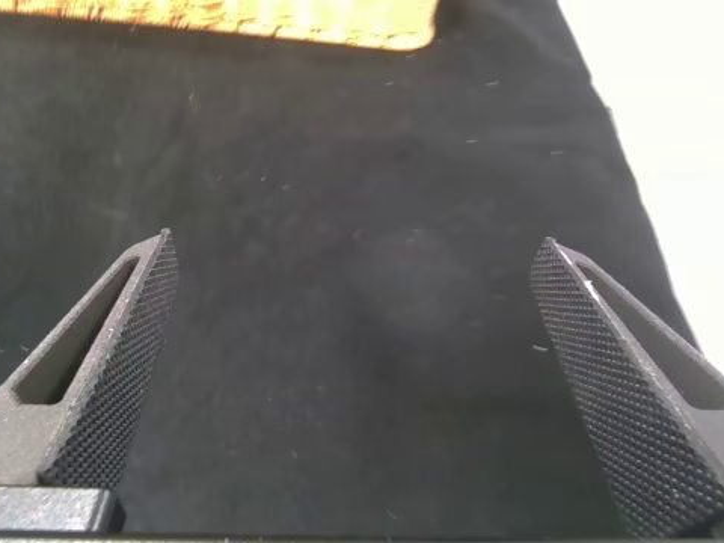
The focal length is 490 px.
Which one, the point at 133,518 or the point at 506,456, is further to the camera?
the point at 506,456

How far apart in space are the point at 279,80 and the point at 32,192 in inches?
7.46

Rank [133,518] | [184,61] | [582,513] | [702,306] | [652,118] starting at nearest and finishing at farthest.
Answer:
[133,518] < [582,513] < [702,306] < [184,61] < [652,118]

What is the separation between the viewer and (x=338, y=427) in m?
0.253

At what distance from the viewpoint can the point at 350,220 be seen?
0.317m

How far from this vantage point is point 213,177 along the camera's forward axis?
31.5cm

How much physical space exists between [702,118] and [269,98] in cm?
35.1

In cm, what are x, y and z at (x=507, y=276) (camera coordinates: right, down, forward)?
(9.0, 0.3, 31.6)

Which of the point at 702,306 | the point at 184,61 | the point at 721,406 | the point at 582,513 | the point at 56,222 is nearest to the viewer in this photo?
the point at 721,406

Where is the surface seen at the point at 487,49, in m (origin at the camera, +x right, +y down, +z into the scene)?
(0.105, -0.188, 0.425)

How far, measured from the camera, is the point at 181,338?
0.260m

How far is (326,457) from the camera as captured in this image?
0.244 m

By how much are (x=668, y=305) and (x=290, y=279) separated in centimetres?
24.0

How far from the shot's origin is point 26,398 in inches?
3.10

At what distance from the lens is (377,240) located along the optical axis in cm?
31.3

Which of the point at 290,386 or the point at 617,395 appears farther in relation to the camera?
the point at 290,386

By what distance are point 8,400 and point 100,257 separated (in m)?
0.221

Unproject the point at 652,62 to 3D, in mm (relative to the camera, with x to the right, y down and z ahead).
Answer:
(251, -182, 448)

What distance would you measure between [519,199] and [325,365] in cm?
18.2

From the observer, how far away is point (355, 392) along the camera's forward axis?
26.3 centimetres

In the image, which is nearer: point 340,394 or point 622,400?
point 622,400

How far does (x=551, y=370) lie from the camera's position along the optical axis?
11.42 inches

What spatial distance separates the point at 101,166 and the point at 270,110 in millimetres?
123
